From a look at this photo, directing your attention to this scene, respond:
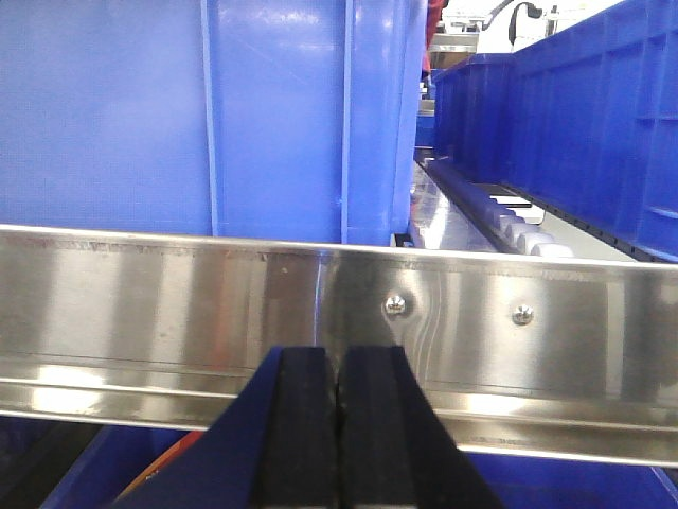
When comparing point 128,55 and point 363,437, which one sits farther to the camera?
point 128,55

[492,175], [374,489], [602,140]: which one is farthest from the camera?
[492,175]

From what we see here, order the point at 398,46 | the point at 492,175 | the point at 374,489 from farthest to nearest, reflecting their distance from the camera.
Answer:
the point at 492,175, the point at 398,46, the point at 374,489

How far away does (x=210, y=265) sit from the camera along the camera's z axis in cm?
26.5

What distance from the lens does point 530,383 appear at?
24.8cm

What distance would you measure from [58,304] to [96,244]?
0.035 m

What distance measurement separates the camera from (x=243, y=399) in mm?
92

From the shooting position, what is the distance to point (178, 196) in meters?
0.259

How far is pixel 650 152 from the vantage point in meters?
0.352

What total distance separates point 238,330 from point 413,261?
93mm

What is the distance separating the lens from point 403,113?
0.858ft

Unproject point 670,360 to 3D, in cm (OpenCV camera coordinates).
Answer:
(15.8, 6.0, 23.9)

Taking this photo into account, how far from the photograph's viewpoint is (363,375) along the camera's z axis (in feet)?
0.321

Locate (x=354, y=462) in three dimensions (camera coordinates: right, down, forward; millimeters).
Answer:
(4, 33, 74)

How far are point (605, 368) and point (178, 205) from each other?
0.713 feet

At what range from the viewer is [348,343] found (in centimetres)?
25.3

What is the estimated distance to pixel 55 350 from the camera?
26.4cm

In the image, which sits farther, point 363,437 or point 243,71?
point 243,71

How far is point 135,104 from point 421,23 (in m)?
0.140

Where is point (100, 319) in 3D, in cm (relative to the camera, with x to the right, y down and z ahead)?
(-11.2, 4.5, 26.3)

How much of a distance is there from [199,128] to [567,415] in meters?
0.224

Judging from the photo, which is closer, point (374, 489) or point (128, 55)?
point (374, 489)

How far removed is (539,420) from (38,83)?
0.289 metres
